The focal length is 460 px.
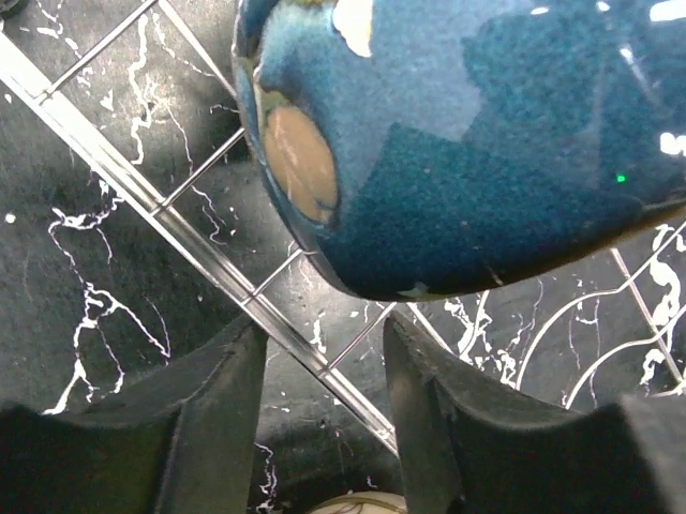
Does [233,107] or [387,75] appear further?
[233,107]

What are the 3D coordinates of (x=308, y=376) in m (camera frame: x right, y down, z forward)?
(-0.016, 0.054, 0.209)

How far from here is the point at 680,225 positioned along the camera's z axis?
0.277 m

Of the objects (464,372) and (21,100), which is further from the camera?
(21,100)

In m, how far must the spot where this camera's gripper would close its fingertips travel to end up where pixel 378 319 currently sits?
0.071

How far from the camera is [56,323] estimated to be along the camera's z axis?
6.56 inches

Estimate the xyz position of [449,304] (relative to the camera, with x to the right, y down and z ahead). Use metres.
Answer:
(0.052, 0.023, 0.227)

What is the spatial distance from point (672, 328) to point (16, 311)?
1.156 ft

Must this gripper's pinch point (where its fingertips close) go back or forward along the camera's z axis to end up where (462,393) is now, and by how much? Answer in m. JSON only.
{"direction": "back", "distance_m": 0.070}

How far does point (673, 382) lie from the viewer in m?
0.308

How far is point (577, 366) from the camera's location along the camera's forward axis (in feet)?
0.890

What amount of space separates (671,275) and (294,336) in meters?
0.236

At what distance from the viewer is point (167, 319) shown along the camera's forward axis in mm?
181

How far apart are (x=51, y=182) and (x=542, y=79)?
0.524ft

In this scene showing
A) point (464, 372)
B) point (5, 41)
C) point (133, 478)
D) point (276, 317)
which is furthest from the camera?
point (276, 317)

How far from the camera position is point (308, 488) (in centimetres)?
22.3

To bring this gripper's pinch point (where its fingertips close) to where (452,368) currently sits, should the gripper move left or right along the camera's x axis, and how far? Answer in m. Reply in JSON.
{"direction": "right", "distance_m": 0.028}

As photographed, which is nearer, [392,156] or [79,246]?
[392,156]

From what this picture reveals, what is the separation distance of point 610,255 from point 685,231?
0.059 meters

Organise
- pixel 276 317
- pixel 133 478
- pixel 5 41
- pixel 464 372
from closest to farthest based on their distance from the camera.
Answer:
1. pixel 133 478
2. pixel 464 372
3. pixel 5 41
4. pixel 276 317

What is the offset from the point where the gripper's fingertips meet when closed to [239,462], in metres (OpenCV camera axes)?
(-0.015, 0.024, -0.054)

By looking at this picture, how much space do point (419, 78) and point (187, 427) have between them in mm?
59

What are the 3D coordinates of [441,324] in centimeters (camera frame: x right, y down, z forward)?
(4.8, 3.4, 22.9)

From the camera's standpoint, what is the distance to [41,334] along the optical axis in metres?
0.165

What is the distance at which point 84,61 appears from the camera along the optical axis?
15.2 centimetres

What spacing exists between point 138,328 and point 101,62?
9.7cm

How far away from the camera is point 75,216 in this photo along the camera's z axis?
16.1 cm
